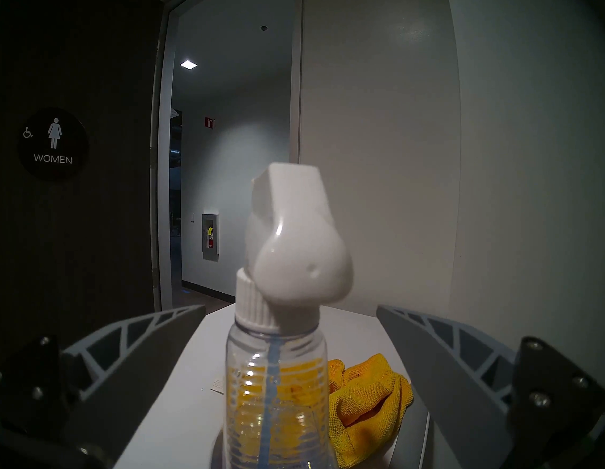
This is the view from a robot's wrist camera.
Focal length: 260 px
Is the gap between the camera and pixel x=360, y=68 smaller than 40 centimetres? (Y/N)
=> N
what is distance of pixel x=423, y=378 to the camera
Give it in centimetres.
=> 8.0 centimetres
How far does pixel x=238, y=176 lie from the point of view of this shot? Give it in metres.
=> 3.077 metres
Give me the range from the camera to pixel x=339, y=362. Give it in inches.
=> 15.5 inches
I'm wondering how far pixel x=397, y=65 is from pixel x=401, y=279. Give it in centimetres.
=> 54.0 centimetres
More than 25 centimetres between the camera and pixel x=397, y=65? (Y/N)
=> Y
